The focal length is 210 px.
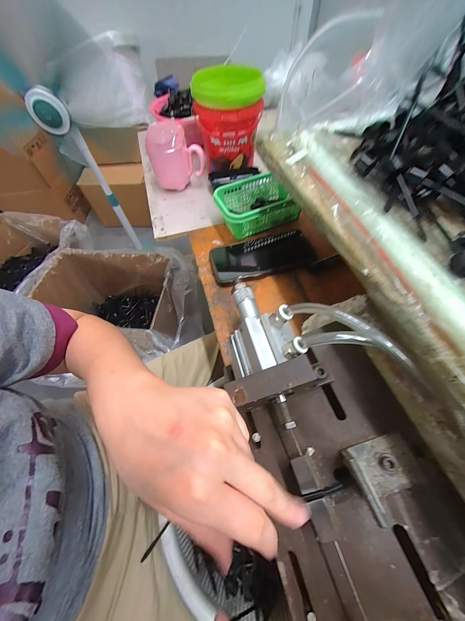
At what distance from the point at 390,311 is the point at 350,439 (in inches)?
4.63

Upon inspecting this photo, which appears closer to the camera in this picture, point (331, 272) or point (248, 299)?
point (248, 299)

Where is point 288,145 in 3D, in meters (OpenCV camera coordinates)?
(0.069, -0.203, 0.264)

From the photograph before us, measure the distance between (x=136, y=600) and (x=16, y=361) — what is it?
13.37 inches

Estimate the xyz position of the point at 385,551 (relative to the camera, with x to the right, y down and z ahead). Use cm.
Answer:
(11.2, 17.6, 15.6)

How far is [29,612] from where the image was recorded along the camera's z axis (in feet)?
0.488

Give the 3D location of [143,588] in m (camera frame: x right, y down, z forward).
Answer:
(-0.117, 0.364, 0.280)

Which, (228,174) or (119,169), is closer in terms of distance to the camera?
(228,174)

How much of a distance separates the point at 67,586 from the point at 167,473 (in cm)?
26.6

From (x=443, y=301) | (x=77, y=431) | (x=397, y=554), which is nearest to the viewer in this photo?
(x=443, y=301)

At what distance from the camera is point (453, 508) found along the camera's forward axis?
0.153 metres

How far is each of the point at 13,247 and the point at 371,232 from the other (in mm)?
1470

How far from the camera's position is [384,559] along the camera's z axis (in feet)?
0.508

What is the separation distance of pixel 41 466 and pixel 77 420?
0.549 ft

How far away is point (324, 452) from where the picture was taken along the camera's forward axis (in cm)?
19.1

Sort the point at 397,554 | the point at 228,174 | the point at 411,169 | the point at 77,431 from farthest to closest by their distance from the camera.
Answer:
1. the point at 228,174
2. the point at 77,431
3. the point at 411,169
4. the point at 397,554

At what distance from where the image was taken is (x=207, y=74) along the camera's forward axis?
0.406 m

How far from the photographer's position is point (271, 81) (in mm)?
621

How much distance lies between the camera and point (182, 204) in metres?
0.451

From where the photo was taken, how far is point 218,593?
311 mm

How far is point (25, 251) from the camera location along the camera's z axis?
1.062 metres

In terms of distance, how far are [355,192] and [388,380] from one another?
0.595ft

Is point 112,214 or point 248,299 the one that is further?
point 112,214
